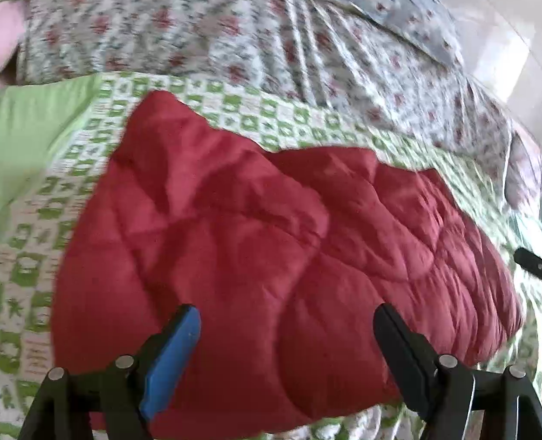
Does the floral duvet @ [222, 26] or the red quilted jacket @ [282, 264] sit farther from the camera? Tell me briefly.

It's the floral duvet.

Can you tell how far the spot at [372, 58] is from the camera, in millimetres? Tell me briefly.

Roughly 535 millimetres.

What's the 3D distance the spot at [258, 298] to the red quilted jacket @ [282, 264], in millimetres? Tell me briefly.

My estimate is 34 millimetres.

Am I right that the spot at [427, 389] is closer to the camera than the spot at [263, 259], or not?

yes

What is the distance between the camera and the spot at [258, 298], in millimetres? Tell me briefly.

It's roughly 170 millimetres from the lens.

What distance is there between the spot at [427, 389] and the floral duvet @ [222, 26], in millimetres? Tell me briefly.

That's roughly 575 millimetres.

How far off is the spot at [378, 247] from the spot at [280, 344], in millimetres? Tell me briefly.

Best guess: 125 millimetres.

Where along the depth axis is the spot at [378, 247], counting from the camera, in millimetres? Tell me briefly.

Maybe 222 millimetres.

